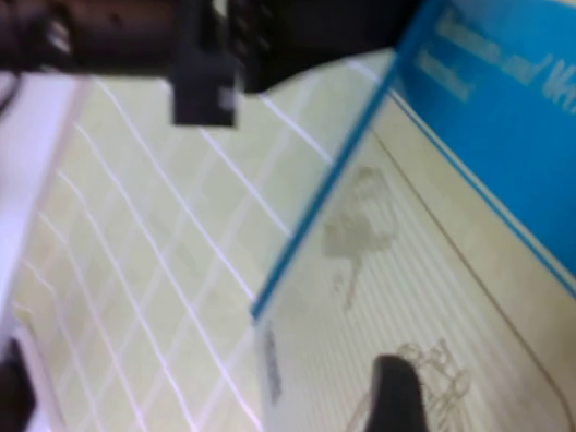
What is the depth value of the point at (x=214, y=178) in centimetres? The camera is separated from the point at (x=214, y=178) by 36.4 cm.
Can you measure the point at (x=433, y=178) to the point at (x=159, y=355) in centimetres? The point at (x=433, y=178) and the point at (x=159, y=355) sit about 22.6 cm from each other.
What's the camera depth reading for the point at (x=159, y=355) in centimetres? The depth of the point at (x=159, y=355) is 38.0 cm.
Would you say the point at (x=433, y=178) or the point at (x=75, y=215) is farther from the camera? Seen from the camera, of the point at (x=433, y=178) and the point at (x=75, y=215) the further one is the point at (x=75, y=215).
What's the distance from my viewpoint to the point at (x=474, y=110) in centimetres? The point at (x=474, y=110) sits 20.0 cm from the camera.
